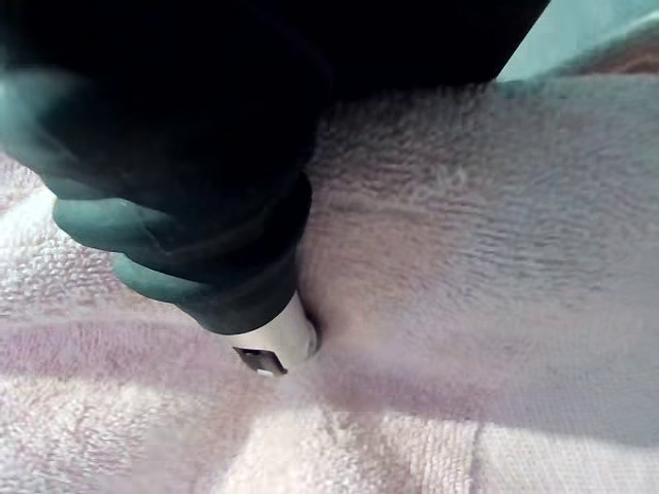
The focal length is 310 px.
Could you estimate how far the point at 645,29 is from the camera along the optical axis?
0.092m

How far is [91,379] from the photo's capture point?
0.097 meters

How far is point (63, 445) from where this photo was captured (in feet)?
0.312

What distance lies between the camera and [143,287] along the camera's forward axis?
0.209 feet

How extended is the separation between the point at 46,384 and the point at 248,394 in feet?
0.208

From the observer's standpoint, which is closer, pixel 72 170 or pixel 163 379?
pixel 72 170

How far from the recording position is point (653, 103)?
93mm

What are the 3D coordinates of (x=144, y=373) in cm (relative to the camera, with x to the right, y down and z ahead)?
(-5.5, 3.5, 9.6)

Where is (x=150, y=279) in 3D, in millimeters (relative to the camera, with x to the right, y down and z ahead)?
(-34, 4, 61)

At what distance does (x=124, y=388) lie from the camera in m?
0.097

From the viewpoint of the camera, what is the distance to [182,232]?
4.6cm

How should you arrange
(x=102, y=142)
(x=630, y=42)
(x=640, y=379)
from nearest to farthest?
(x=102, y=142) < (x=630, y=42) < (x=640, y=379)

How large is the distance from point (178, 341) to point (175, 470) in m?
0.044

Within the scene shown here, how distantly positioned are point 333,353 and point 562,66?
4.74 inches

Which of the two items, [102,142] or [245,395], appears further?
[245,395]

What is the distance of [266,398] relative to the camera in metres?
0.110

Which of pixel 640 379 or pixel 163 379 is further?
pixel 640 379

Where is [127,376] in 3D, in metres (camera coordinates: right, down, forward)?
(-0.060, 0.036, 0.096)

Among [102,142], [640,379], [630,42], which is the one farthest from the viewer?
[640,379]

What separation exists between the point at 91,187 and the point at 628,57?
14.9 centimetres

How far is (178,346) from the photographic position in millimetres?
97

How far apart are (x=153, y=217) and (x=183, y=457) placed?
94mm
